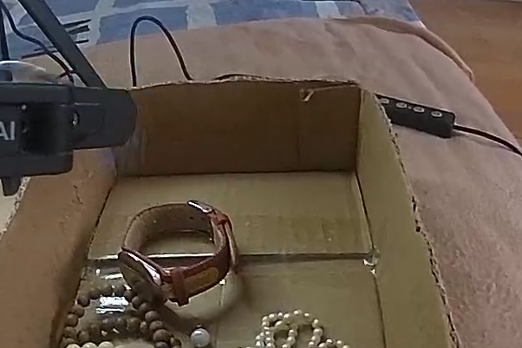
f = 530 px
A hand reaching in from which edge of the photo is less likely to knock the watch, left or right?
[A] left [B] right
B
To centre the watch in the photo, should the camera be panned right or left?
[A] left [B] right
A
